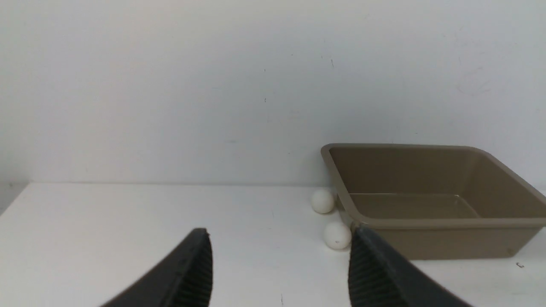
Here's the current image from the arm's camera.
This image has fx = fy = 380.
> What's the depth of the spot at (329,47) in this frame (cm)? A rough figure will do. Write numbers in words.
Sixty centimetres
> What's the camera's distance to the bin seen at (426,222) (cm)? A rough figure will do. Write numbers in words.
Forty-nine centimetres
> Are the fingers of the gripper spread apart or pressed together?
The fingers are spread apart.
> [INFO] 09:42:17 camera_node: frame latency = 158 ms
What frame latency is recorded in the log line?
The recorded frame latency is 158 ms.
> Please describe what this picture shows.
Two black gripper fingers extend over a white surface on which a brown bin and two small, white, rounded objects rest before a plain pale wall.
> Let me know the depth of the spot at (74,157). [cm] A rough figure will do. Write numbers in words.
Sixty-six centimetres
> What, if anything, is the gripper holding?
The gripper is not holding anything.
